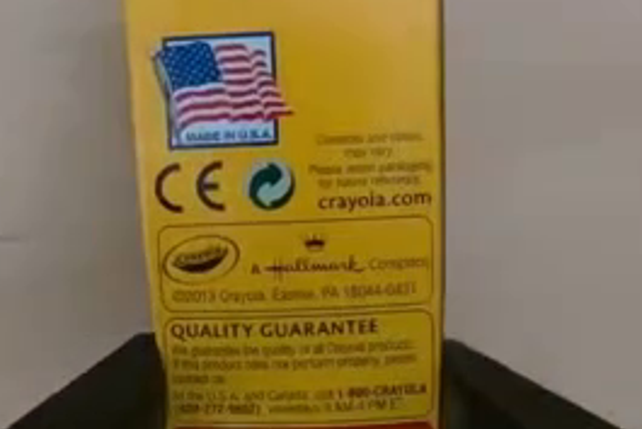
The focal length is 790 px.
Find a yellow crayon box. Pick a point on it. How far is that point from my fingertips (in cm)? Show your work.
Where the fingertips would meet: at (293, 370), depth ~ 11.0 cm
Yellow crayon box: at (287, 277), depth ~ 9.5 cm
Ahead = object depth - fingertip depth = 9.5 - 11.0 = -1.5 cm
Right of the fingertips ~ -0.2 cm
Down from the fingertips ~ -1.4 cm
Distance = sqrt(ahead**2 + right**2 + down**2) = sqrt((-1.5)**2 + (-0.2)**2 + (-1.4)**2) = 2.1 cm
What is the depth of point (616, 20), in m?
0.134
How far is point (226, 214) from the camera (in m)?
0.094
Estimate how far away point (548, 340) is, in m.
0.142
